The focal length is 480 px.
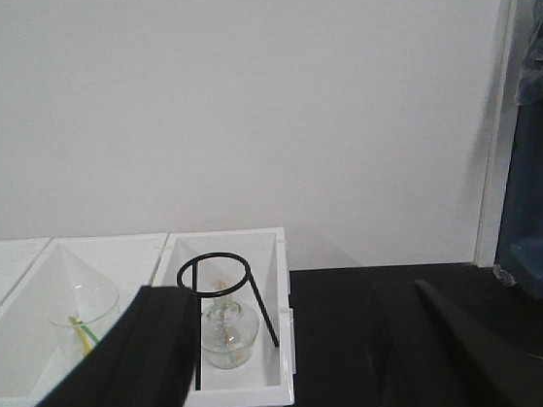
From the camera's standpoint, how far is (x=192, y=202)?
70.5 cm

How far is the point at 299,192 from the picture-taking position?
0.696m

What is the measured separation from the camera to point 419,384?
0.078 metres

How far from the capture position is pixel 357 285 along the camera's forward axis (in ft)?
2.335

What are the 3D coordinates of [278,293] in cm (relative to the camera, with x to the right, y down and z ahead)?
(0.7, 9.8, 52.3)

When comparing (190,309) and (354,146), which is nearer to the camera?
(190,309)

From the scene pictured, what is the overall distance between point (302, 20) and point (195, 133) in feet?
0.673

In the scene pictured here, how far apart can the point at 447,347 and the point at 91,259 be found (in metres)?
0.645

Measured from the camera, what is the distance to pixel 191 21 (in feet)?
1.948

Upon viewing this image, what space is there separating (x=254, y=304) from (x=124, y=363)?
52.0cm

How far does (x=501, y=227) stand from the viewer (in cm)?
69.7

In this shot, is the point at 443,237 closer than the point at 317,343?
No

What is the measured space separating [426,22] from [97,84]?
428mm

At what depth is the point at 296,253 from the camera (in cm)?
74.3

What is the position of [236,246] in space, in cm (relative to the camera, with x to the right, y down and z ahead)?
(-4.8, 5.8, 65.4)

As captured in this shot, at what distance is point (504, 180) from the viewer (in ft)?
2.198

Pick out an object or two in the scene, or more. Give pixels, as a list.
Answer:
- glass flask [226, 333]

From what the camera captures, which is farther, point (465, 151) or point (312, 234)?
point (312, 234)
